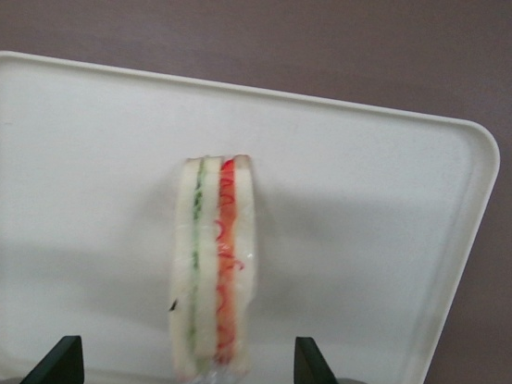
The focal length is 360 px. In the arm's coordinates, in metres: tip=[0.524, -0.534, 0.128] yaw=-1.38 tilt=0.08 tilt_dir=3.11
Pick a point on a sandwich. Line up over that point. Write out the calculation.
Sandwich: at (215, 268)
Where the gripper would land: (198, 297)
Gap right in the image ~ 0.010 m
Gap up in the image ~ 0.014 m
Image right, in the arm's axes = (cos(yaw), sin(yaw)) = (cos(-1.38), sin(-1.38)) = (0.190, -0.982)
Image up, in the arm's axes = (-sin(yaw), cos(yaw)) = (0.982, 0.190)
Move = gap right * image right + gap up * image up = 0.010 * (0.190, -0.982) + 0.014 * (0.982, 0.190) = (0.016, -0.007) m
New position = tip + move = (0.524, -0.534) + (0.016, -0.007) = (0.540, -0.541) m
Distance to move = sqrt(0.016**2 + (-0.007)**2) = 0.017 m
Lined up before moving (within 0.02 m)? 0.017 < 0.02, so yes
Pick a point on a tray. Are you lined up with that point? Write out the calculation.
Tray: at (59, 185)
Where the gripper would land: (198, 297)
Gap right in the image ~ -0.108 m
Gap up in the image ~ 0.058 m
Image right, in the arm's axes = (cos(yaw), sin(yaw)) = (cos(-1.38), sin(-1.38)) = (0.190, -0.982)
Image up, in the arm's axes = (-sin(yaw), cos(yaw)) = (0.982, 0.190)
Move = gap right * image right + gap up * image up = -0.108 * (0.190, -0.982) + 0.058 * (0.982, 0.190) = (0.036, 0.117) m
New position = tip + move = (0.524, -0.534) + (0.036, 0.117) = (0.560, -0.417) m
Distance to move = sqrt(0.036**2 + 0.117**2) = 0.122 m
Lined up (within 0.02 m)? 0.122 >= 0.02, so no
